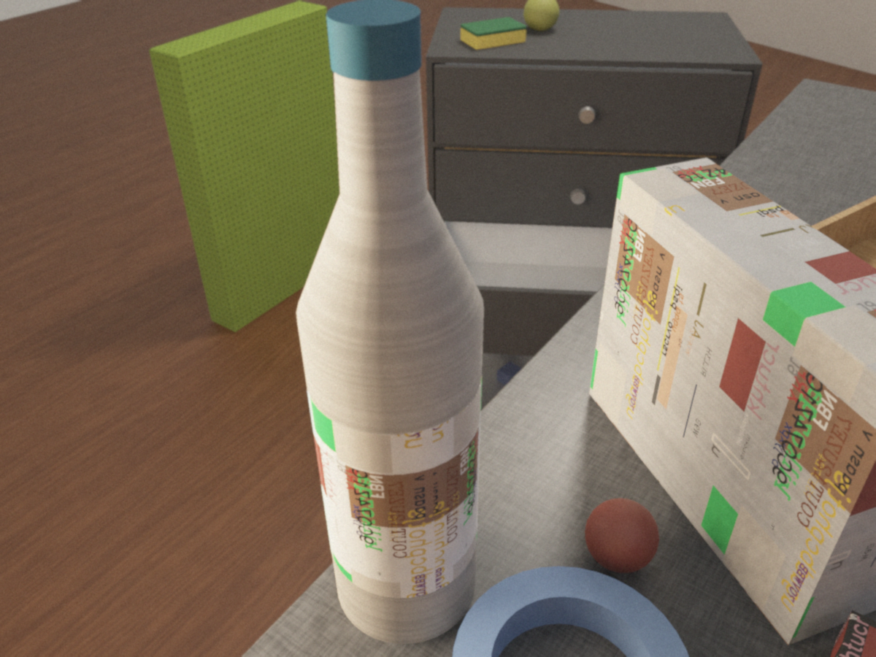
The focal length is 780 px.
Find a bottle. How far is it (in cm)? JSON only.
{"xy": [392, 349], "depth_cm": 28.6}
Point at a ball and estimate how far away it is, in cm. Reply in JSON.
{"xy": [622, 535], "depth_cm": 40.9}
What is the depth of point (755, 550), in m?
0.405
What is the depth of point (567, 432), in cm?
52.0
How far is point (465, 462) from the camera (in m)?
0.341
